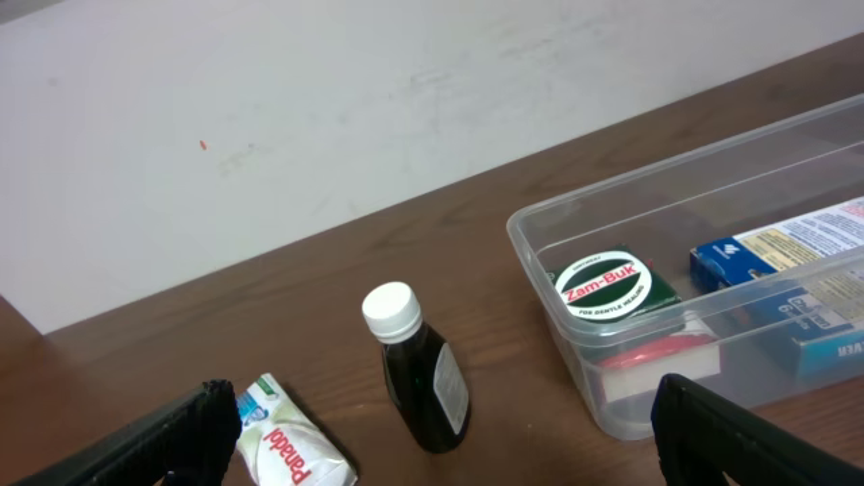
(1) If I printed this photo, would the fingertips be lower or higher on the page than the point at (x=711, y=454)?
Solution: higher
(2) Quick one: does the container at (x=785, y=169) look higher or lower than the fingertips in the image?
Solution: higher
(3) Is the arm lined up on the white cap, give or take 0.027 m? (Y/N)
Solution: N
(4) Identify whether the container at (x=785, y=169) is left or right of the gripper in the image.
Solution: right
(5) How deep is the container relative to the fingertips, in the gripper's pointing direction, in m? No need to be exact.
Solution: 0.23 m
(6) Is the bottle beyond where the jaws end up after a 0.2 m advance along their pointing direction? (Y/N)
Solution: N
